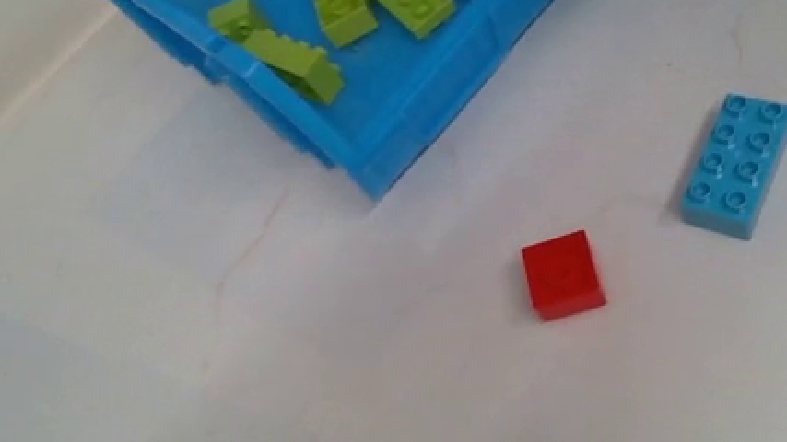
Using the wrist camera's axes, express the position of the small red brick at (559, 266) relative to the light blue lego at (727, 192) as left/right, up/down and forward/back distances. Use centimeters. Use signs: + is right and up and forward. [-7.3, -3.3, 1.1]
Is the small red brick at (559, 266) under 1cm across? no
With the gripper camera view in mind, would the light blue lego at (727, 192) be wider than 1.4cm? yes
